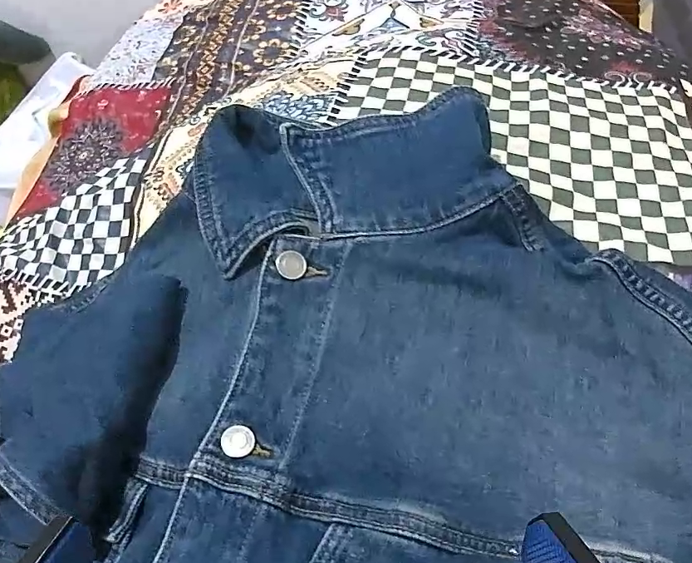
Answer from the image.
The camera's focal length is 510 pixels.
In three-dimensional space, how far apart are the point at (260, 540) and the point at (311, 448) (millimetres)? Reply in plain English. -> About 49 mm, straight-line.
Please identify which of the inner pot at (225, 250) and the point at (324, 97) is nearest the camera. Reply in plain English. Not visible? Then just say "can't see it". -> can't see it
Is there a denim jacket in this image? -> Yes
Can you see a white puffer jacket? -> No
